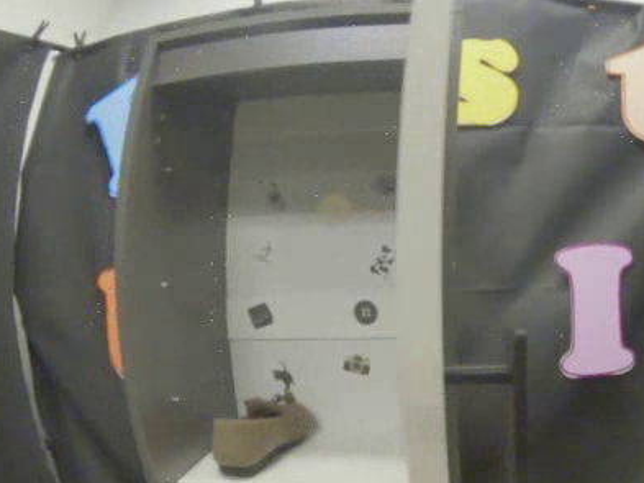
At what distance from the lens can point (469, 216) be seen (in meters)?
1.06

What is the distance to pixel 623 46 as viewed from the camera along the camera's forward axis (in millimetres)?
1034

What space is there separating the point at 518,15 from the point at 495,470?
1.17m

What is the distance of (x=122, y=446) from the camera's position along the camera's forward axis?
1075 millimetres

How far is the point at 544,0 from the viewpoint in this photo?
1.09m

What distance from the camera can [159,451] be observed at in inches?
23.86

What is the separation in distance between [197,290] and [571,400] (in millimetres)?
781

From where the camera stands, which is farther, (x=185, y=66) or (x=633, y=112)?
(x=633, y=112)

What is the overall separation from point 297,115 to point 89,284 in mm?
669

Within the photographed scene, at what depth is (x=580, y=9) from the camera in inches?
42.36

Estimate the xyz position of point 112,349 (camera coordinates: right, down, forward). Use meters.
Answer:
(-0.489, 0.234, 1.130)

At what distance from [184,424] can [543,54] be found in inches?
42.17

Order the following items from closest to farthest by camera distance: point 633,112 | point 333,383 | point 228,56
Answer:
point 228,56, point 333,383, point 633,112

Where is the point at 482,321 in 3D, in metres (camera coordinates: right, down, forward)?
(0.320, 0.184, 1.030)

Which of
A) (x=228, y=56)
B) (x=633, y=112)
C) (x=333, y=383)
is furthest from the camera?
(x=633, y=112)

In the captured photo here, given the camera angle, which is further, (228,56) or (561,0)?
(561,0)

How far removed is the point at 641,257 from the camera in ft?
3.13

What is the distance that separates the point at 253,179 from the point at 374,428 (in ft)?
1.65

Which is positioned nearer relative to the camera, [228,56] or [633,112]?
[228,56]

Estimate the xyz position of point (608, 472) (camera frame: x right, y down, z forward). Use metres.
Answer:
(0.596, 0.573, 0.933)

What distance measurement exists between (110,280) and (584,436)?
3.716 ft

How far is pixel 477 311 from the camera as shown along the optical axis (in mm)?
1035

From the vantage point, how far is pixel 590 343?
3.195 ft
